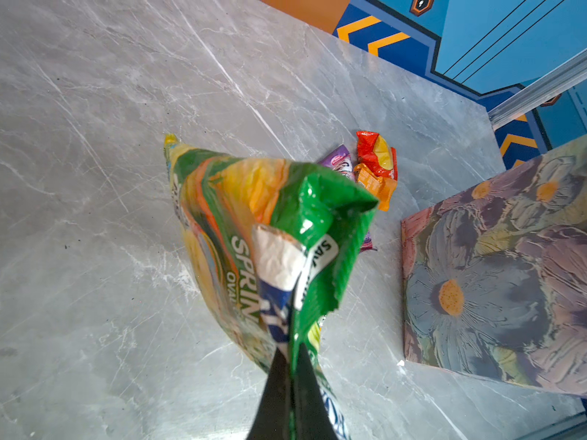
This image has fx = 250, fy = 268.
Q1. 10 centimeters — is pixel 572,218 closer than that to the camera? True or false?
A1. false

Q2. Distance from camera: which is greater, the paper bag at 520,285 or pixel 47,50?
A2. pixel 47,50

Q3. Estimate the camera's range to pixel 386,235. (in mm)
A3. about 417 millimeters

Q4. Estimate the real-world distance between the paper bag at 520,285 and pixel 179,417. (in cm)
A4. about 34 centimeters

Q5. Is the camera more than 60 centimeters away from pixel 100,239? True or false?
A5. false

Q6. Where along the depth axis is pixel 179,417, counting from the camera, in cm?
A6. about 24 centimeters

